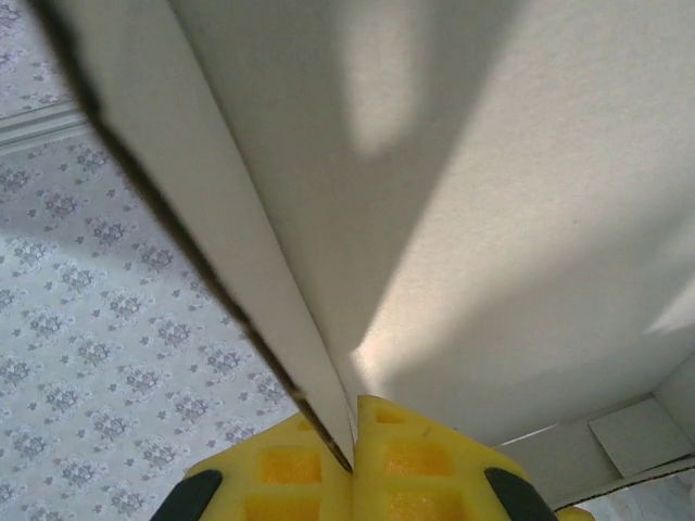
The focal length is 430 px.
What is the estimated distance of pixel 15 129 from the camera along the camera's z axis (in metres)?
0.64

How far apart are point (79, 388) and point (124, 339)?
0.337ft

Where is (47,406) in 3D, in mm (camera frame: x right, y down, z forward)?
(-464, 224, 645)

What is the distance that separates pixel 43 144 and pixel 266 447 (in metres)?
0.78

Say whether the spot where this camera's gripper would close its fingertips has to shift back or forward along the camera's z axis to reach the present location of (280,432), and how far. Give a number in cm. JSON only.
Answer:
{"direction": "back", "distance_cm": 1.7}

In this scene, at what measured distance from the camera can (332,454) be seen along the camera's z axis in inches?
2.61

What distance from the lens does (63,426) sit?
0.64 m

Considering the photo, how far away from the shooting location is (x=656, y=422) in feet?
0.62

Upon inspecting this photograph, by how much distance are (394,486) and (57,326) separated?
0.75m

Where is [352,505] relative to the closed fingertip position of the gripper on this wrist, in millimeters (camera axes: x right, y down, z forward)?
(-1, -3, -37)

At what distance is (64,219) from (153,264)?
0.16 metres

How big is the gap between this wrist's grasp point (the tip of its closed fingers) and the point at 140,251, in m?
0.64

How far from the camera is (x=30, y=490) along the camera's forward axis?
0.64 metres

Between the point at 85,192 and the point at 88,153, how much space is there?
0.06 meters

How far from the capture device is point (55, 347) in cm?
64.7

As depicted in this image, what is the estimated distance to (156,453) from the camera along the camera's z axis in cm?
63.6

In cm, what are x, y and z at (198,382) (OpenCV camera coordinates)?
(-22.7, 18.3, 63.6)

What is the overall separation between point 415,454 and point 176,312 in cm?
63.2

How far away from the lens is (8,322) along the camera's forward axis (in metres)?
0.65

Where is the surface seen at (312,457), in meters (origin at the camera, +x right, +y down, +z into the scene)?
(-0.006, 0.033, 0.071)

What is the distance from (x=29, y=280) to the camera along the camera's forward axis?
651mm

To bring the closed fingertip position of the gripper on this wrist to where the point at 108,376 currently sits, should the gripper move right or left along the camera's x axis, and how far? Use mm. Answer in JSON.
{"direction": "left", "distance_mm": 369}
